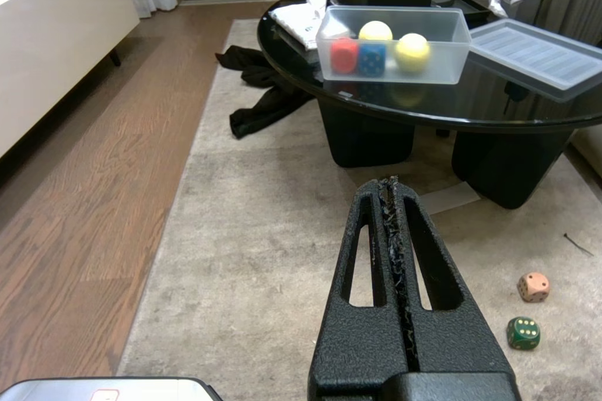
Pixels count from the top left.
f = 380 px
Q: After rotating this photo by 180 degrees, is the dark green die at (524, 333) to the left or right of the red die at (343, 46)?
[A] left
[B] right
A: A
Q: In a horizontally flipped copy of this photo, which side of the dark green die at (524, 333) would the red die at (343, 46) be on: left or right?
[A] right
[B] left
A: A
